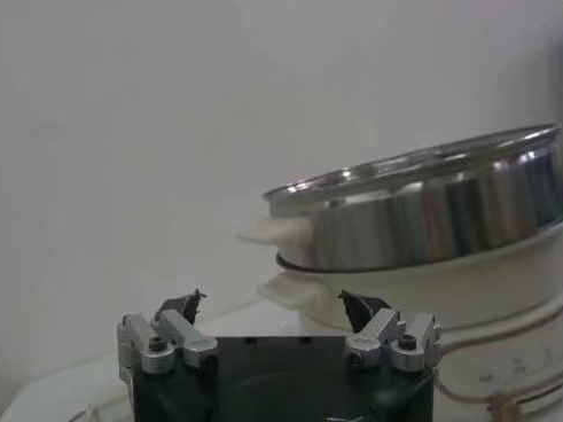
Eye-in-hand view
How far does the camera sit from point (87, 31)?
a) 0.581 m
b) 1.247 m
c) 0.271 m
a
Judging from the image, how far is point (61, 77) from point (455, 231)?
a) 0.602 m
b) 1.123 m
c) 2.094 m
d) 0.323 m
a
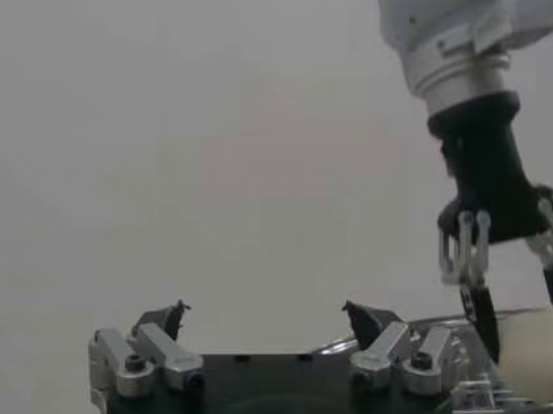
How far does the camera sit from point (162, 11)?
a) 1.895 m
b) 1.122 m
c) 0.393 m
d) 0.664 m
d
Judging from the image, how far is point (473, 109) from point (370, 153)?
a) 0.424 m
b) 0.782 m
a
